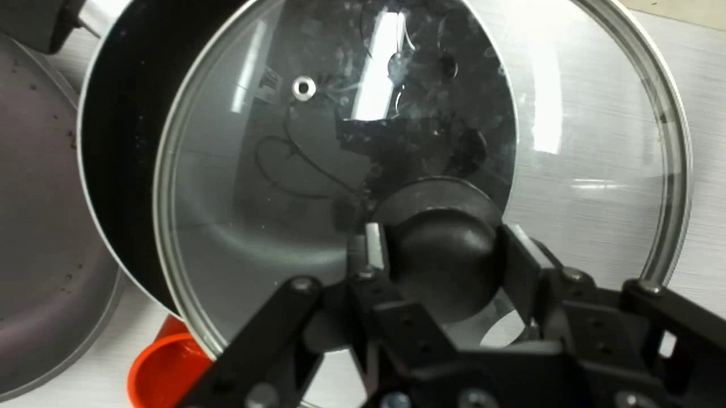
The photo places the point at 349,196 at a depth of 207 mm.
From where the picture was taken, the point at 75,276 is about 351 mm away.
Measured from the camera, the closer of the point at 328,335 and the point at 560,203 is the point at 328,335.
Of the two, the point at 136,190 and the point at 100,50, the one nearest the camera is the point at 100,50.
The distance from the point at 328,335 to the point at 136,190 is 218 mm.
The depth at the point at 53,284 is 352 mm.
